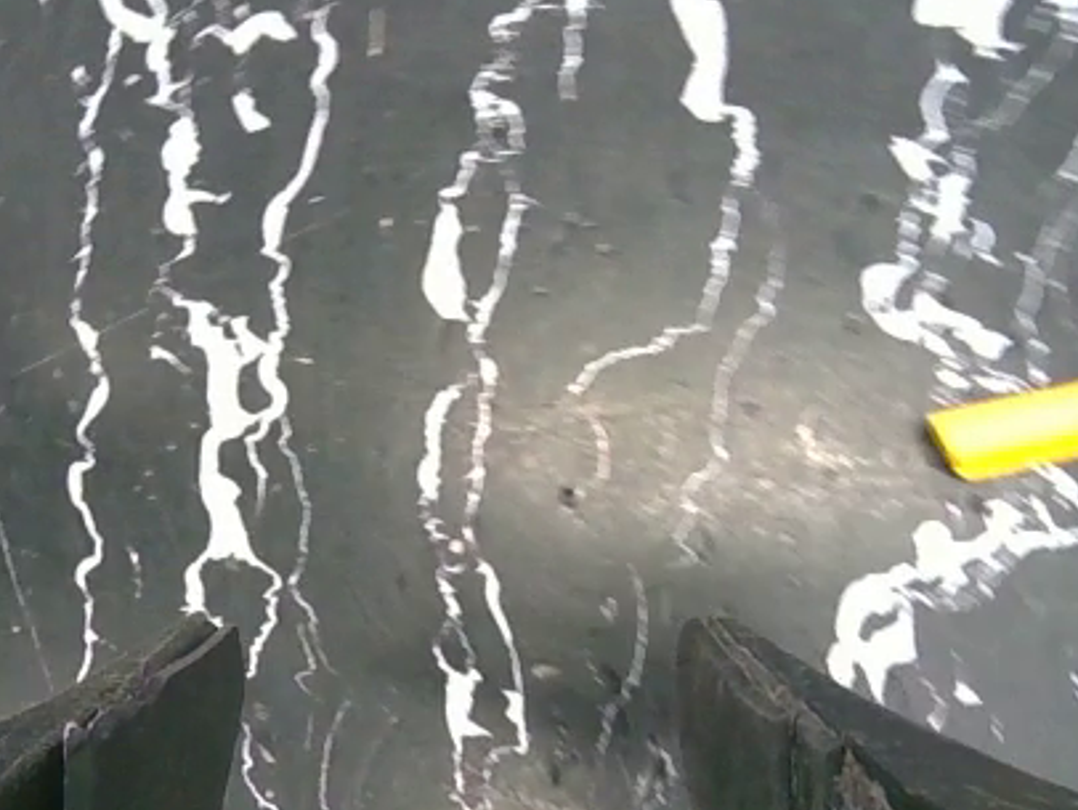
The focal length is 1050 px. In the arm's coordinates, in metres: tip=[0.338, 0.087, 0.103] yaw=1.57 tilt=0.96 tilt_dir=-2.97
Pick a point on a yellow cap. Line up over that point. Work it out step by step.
Yellow cap: at (1071, 420)
Going straight down, the gripper lands at: (527, 596)
Offset right in the image ≈ 0.113 m
Offset up in the image ≈ 0.036 m
Image right, in the arm's axes = (cos(yaw), sin(yaw)) = (cos(1.57), sin(1.57)) = (0.001, 1.000)
Image up, in the arm's axes = (-sin(yaw), cos(yaw)) = (-1.000, 0.001)
Move = offset right × image right + offset up × image up = 0.113 × (0.001, 1.000) + 0.036 × (-1.000, 0.001) = (-0.036, 0.113) m
New position = tip + move = (0.338, 0.087) + (-0.036, 0.113) = (0.302, 0.200) m
Length of the move = √((-0.036)² + 0.113²) = 0.119 m
Already lined up (within 0.02 m)? 0.119 ≥ 0.02, so no
